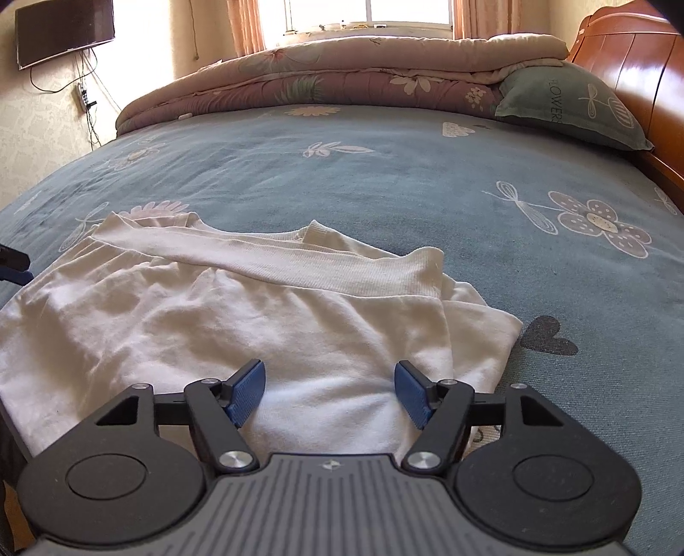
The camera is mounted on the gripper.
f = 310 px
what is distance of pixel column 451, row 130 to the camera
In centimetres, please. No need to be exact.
The camera is 55 cm from pixel column 451, row 130.
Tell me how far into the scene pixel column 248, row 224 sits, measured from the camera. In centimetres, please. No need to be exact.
Pixel column 248, row 224 sits about 31 cm away.
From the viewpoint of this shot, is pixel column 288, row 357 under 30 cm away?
yes
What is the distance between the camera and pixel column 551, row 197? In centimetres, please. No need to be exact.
That's 33 cm.
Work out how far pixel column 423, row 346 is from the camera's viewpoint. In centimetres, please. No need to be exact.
Estimated at 17 cm.
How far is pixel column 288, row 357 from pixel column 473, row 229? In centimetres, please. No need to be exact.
Somewhere around 21 cm.
